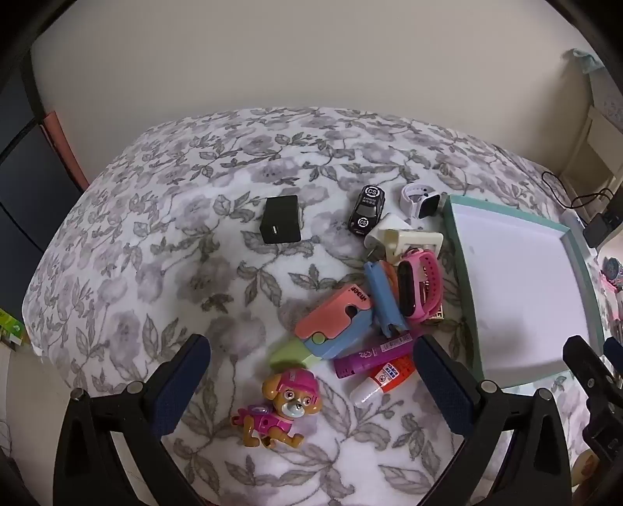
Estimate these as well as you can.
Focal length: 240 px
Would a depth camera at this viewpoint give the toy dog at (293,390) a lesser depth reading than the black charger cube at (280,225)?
yes
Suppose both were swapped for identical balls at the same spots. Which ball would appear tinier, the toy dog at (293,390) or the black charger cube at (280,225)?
the black charger cube
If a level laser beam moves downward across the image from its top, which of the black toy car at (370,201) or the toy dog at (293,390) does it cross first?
the black toy car
